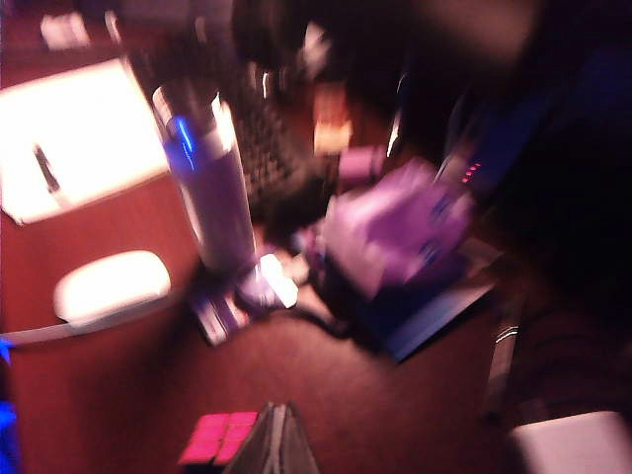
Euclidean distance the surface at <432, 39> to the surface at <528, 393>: 16.0 in
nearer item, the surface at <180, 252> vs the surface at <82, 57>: the surface at <180, 252>
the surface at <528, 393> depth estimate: 16.8 in
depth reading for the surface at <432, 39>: 21.3 in
